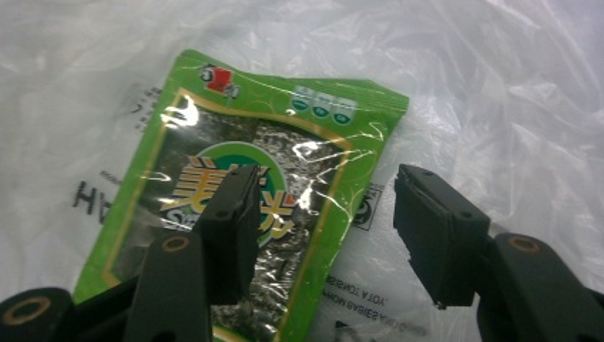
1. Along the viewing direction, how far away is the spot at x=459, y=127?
145 mm
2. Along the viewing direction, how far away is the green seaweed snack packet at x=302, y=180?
134 mm
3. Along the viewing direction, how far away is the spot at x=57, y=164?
179 mm
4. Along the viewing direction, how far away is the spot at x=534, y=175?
125 mm
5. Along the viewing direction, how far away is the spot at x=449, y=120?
147 mm
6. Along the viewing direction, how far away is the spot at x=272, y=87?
140 mm
